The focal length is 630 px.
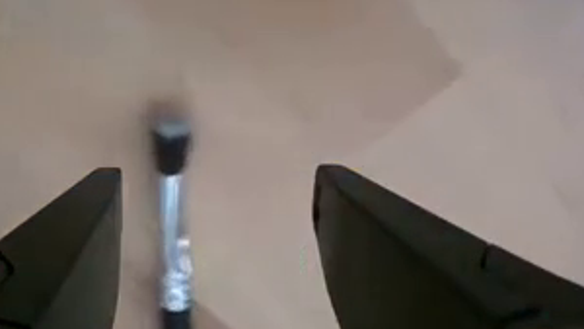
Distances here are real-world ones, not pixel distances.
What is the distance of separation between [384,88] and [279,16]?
0.03 meters

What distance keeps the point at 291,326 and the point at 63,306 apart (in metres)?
0.13

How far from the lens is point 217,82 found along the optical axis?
0.15 m

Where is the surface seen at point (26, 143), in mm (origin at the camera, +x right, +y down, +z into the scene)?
(-62, -5, 141)

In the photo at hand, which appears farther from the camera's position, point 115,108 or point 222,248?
point 222,248

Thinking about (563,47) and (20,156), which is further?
(563,47)

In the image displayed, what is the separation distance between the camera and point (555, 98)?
17.2 cm

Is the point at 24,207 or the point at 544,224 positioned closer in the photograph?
the point at 24,207

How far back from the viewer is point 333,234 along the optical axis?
4.43 inches

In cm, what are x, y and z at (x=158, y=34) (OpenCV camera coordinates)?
(-3.0, -2.9, 13.7)

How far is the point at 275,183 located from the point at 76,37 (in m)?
0.06

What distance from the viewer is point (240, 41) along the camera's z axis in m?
0.14

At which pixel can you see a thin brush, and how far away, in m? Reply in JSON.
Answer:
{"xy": [172, 257], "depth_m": 0.167}

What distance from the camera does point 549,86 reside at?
170 mm

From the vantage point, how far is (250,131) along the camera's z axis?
6.09 inches

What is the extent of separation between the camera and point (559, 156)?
0.18 metres

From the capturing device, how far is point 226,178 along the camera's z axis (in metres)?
0.16

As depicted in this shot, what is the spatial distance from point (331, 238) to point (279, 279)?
69 mm
